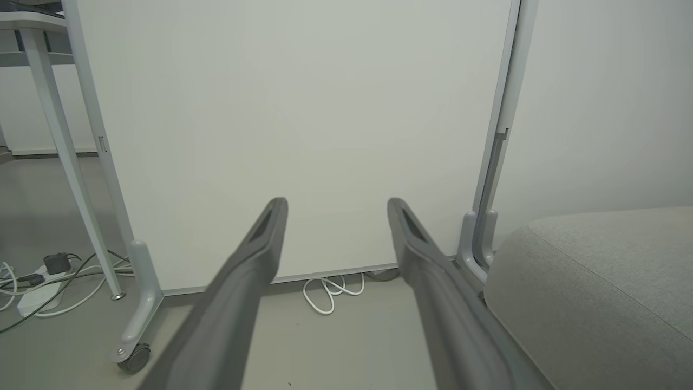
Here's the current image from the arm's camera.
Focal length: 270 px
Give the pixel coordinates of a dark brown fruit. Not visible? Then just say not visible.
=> not visible
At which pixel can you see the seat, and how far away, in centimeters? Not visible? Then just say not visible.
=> (595, 281), 41.4cm
